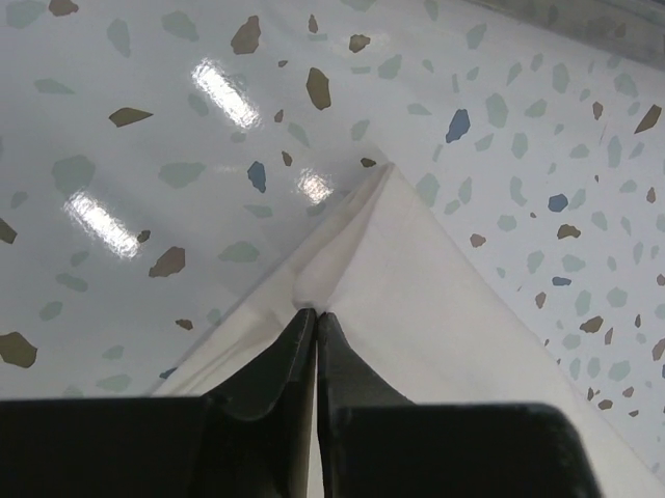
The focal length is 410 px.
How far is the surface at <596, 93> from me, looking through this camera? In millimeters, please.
258 millimeters

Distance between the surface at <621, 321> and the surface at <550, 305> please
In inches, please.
2.7 inches

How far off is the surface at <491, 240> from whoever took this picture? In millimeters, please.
252 millimeters

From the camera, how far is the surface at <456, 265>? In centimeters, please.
24.4 centimeters

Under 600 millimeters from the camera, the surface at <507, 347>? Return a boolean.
True

